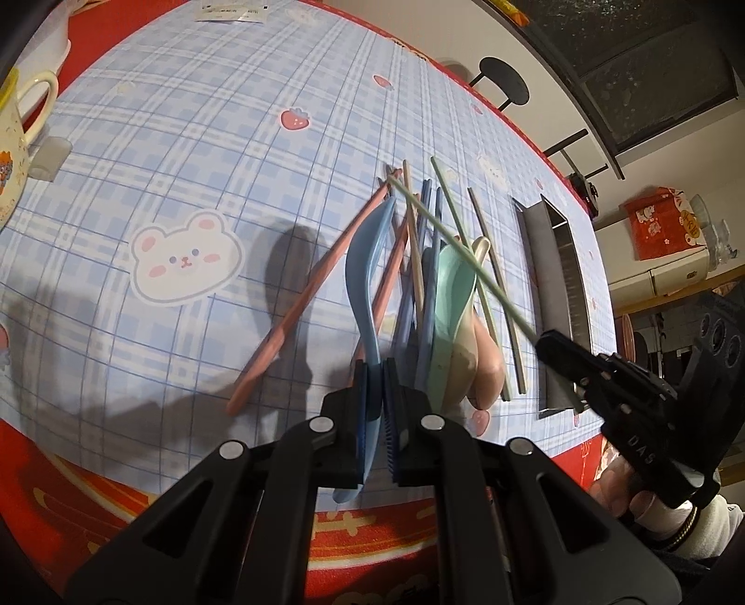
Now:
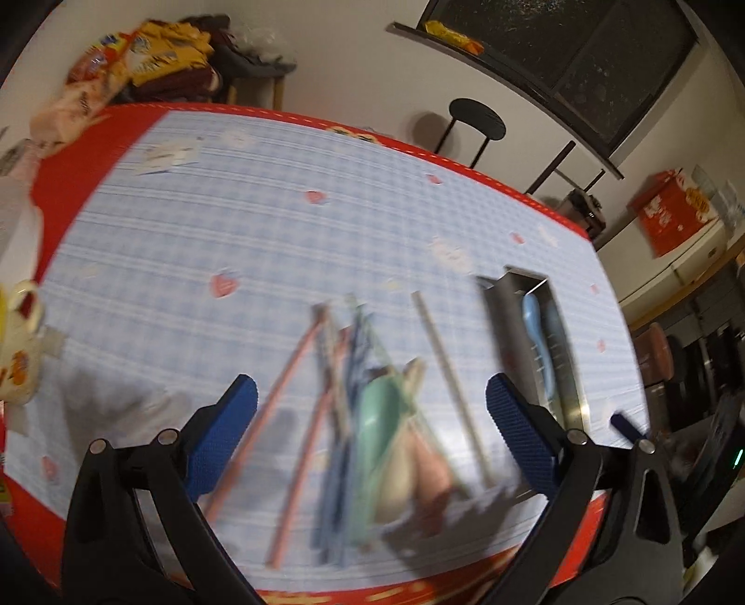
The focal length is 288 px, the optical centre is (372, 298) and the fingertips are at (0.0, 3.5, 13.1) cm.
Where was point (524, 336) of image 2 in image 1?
[553, 258]
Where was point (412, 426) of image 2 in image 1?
[475, 304]
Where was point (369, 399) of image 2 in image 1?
[442, 263]
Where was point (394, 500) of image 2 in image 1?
[460, 379]
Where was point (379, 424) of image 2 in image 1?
[450, 292]
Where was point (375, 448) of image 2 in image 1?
[447, 316]
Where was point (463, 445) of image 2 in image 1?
[506, 342]
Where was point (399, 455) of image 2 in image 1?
[468, 329]
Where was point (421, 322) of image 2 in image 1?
[475, 215]
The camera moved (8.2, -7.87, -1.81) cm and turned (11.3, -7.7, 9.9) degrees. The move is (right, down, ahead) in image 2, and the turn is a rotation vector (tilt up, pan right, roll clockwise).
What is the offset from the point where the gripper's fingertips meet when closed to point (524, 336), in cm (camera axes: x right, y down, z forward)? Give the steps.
Match in image 1: (553, 258)
Lens distortion: too large to triangulate
Estimated depth ≈ 29.3 cm
Right of the camera ≈ 17.3 cm
Down from the camera ≈ 4.3 cm
From the fingertips = (right, down, depth) - fingertips = (17.3, 4.3, 29.3) - (0.0, 3.5, 13.1) = (17.3, 0.8, 16.2) cm
Between the fingers? no
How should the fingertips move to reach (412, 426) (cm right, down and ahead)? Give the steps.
Match in image 1: (475, 304)
Lens distortion: small
Corrected for the turn = (475, 304) rotated by (-11.3, 7.7, -9.9) degrees = (528, 341)
Disparity in x = 528 - 412 = 116 px
Pixels from centre = 528 - 372 = 156 px
Depth = (focal length × move right - pixels from centre × move ahead) / disparity = (288 × 8.2 - 156 × (-1.81)) / 116 = (2361.6 - (-282.36)) / 116 = 2643.96 / 116 = 22.8 cm
Right of the camera ≈ 3.4 cm
Down from the camera ≈ 11.0 cm
From the fingertips = (right, down, depth) - fingertips = (3.4, 11.0, 22.8) - (0.0, 3.5, 13.1) = (3.4, 7.5, 9.7) cm
Between the fingers? no
